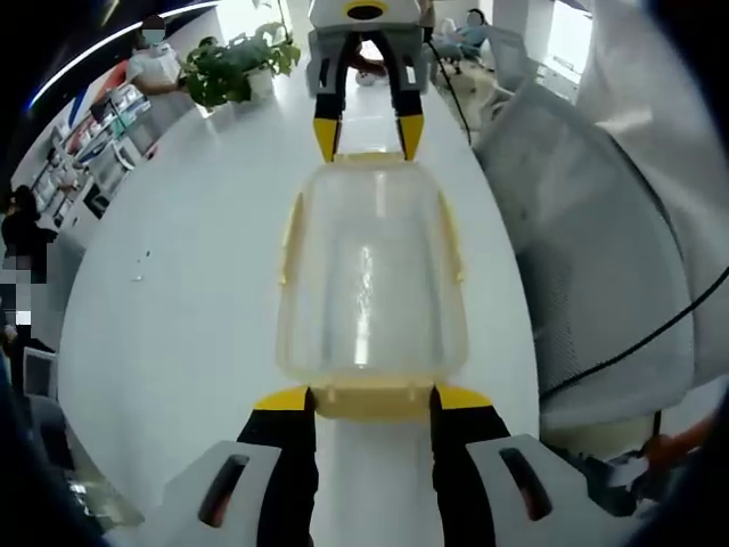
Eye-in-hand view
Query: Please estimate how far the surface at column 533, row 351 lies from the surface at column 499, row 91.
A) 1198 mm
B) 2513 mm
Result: A
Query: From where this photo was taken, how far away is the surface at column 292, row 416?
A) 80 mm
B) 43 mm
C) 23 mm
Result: A
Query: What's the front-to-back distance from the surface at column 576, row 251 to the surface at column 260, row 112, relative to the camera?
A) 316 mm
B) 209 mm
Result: A
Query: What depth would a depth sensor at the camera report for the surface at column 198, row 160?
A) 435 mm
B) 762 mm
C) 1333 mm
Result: A
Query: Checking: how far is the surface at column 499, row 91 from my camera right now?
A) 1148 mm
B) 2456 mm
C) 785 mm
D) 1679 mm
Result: C
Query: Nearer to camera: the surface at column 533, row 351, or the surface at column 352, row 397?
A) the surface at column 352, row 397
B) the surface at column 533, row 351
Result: A
